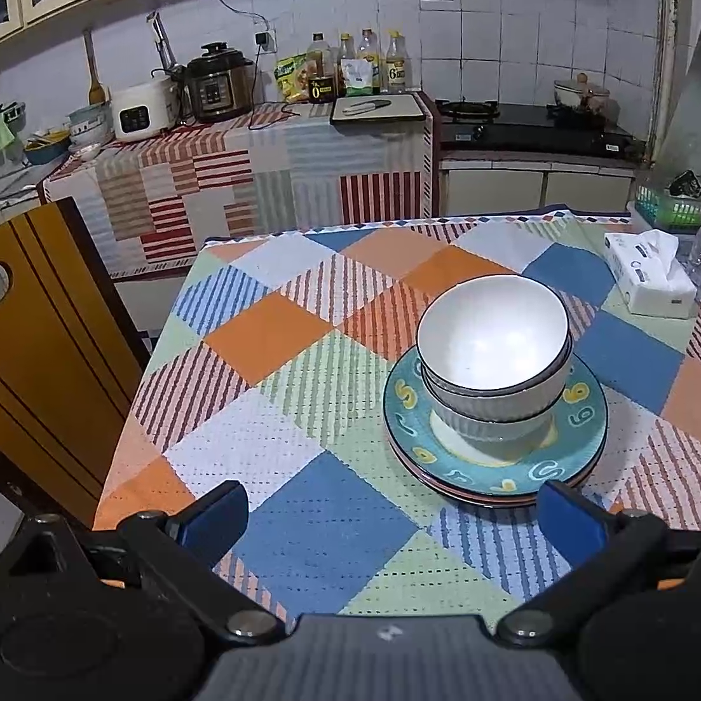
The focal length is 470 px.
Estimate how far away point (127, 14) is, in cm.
120.1
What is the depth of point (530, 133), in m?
1.374
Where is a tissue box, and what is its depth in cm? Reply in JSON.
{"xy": [651, 279], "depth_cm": 52.4}
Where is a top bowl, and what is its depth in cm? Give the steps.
Location: (496, 333)
Opposite edges: (417, 334), (567, 334)
Size in the image = 567 − 417 = 150 px
Actual size ≈ 11.6 cm
Depth = focal length × actual size ÷ size in the image = 470 × 11.6 ÷ 150 = 36.3 cm
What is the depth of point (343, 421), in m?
0.460
